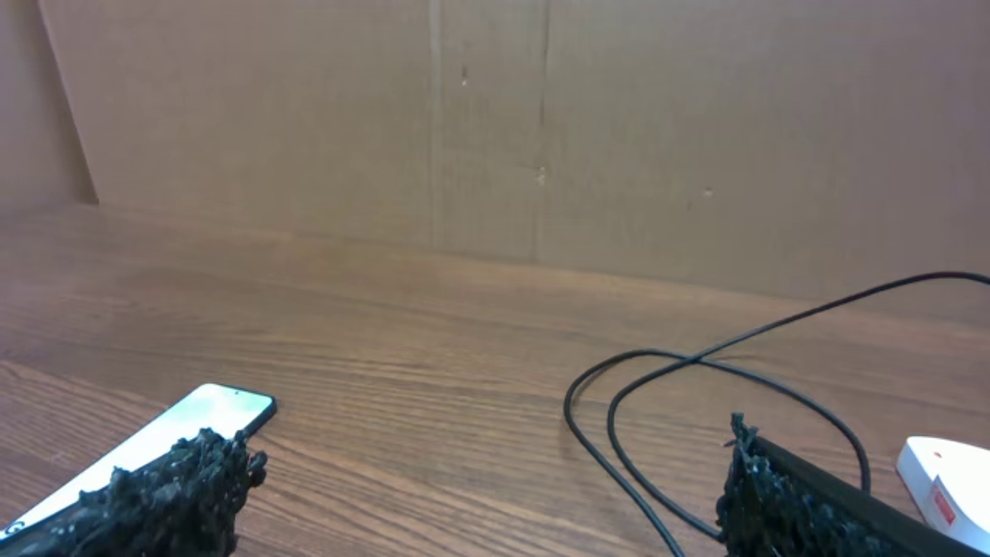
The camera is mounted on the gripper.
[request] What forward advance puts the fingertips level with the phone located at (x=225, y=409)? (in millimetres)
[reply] 233 mm
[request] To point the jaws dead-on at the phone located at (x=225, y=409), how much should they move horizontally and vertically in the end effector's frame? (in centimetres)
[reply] 20.6 cm left / 18.1 cm down
